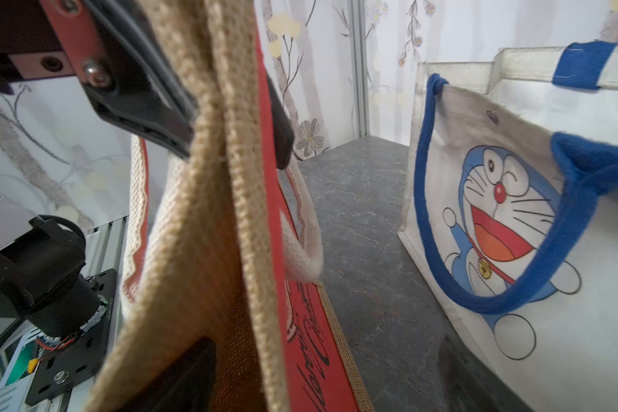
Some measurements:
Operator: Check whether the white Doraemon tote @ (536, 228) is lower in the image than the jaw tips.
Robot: no
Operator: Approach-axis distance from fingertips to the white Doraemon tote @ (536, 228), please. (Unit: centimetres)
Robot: 9.8
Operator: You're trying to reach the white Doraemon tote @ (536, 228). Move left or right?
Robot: right
